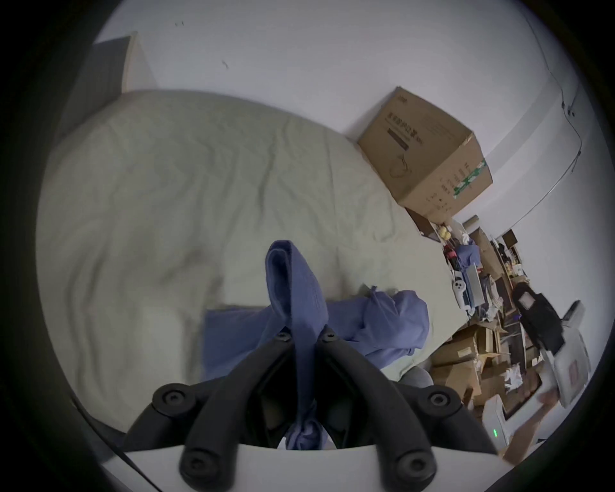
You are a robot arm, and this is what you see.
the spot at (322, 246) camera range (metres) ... 0.378
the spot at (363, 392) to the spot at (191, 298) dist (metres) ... 0.242
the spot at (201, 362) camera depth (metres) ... 0.174
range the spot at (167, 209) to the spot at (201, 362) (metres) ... 0.252
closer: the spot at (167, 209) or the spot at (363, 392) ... spot at (363, 392)
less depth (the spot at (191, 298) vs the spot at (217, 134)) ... spot at (191, 298)
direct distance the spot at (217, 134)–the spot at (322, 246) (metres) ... 0.446
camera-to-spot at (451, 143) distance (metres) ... 0.515
